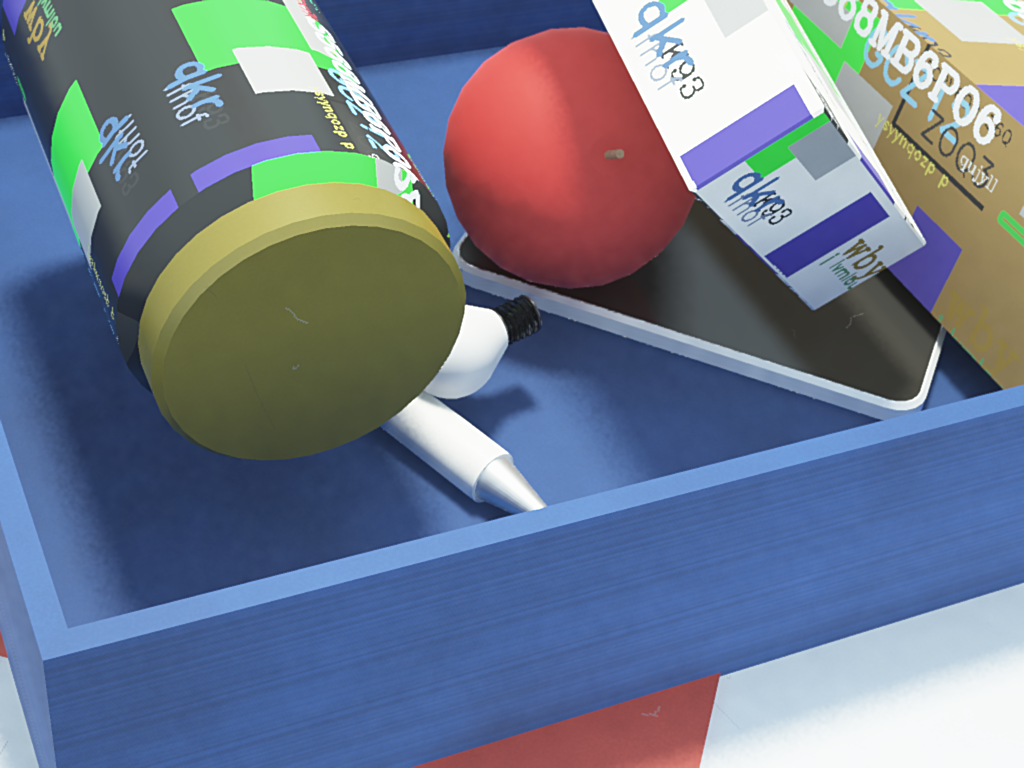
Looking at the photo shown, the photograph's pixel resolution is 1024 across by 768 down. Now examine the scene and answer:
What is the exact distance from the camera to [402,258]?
1.270 feet

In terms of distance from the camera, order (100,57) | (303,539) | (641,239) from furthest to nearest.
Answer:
1. (641,239)
2. (303,539)
3. (100,57)

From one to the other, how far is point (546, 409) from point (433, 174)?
121mm

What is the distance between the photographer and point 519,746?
0.411 meters

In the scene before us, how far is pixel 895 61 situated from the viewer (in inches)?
21.04

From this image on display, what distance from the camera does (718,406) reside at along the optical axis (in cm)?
50.9

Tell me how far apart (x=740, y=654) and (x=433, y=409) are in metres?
0.108

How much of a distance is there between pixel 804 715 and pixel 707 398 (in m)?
0.115

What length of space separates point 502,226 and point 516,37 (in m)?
0.181

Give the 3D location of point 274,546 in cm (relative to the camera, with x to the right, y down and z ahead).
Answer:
(-6.3, 4.3, 45.0)

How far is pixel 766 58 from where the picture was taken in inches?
16.34

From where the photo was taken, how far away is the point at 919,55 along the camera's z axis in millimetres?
525

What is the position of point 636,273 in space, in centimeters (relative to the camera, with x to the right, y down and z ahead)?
(3.9, -3.5, 54.0)

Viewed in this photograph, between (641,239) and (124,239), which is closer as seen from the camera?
(124,239)

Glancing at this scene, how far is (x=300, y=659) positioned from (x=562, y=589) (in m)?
0.062

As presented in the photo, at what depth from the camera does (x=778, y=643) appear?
437mm

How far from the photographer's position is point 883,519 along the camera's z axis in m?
0.419

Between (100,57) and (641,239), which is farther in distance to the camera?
(641,239)

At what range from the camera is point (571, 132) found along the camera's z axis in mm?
479

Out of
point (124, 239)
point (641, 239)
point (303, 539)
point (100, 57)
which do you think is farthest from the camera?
point (641, 239)

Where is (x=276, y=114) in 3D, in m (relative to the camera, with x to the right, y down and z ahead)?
(-0.054, -0.061, 0.389)

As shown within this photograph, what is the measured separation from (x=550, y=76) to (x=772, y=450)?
146mm
